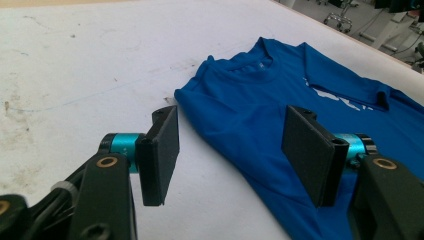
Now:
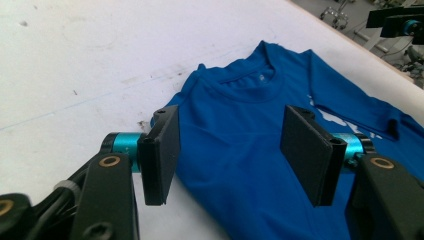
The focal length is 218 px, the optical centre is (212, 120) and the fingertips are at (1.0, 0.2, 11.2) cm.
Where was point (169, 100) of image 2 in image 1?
[186, 83]
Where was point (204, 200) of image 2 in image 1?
[217, 142]
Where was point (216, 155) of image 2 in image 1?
[226, 117]
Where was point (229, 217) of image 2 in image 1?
[238, 154]
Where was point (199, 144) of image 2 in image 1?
[212, 109]
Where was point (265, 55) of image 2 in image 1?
[264, 49]
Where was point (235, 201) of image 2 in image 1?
[242, 144]
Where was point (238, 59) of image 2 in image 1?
[240, 52]
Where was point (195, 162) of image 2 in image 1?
[209, 119]
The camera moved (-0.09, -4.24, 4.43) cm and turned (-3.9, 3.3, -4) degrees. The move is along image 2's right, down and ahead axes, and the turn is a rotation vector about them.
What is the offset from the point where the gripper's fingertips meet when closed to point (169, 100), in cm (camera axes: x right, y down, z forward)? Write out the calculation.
Same point in image 1: (186, 83)
Lens distortion: small
Without the rotation = (186, 83) rotated by (3.9, -3.3, 4) degrees = (176, 65)
Disparity in y = 65 − 100 = -35 px
Pixels from centre = 65 − 120 = -55 px
Depth = (focal length × move down − pixels from centre × move ahead) / disparity = (218 × (-4.24) − (-55) × 4.43) / (-35) = (-924.32 − (-243.65)) / (-35) = -680.67 / (-35) = 19.4 cm
Right of the camera = (x − centre x) × depth / focal length = (169 − 212) × 19.4 / 218 = -3.8 cm
Down from the camera = (y − centre y) × depth / focal length = (100 − 120) × 19.4 / 218 = -1.8 cm
Offset = (right, down, depth) − fingertips = (-3.8, -1.8, 19.4) − (1.0, 0.2, 11.2) = (-4.8, -2.0, 8.2) cm
Between the fingers? no
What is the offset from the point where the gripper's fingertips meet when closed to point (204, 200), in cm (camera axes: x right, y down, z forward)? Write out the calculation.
Same point in image 1: (217, 142)
Lens distortion: small
Without the rotation = (217, 142) rotated by (3.9, -3.3, 4) degrees = (203, 127)
Disparity in y = 127 − 200 = -73 px
Pixels from centre = 127 − 120 = 7 px
Depth = (focal length × move down − pixels from centre × move ahead) / disparity = (218 × (-4.24) − 7 × 4.43) / (-73) = (-924.32 − 31.01) / (-73) = -955.33 / (-73) = 13.1 cm
Right of the camera = (x − centre x) × depth / focal length = (204 − 212) × 13.1 / 218 = -0.5 cm
Down from the camera = (y − centre y) × depth / focal length = (200 − 120) × 13.1 / 218 = 4.8 cm
Offset = (right, down, depth) − fingertips = (-0.5, 4.8, 13.1) − (1.0, 0.2, 11.2) = (-1.5, 4.6, 1.9) cm
Between the fingers? no
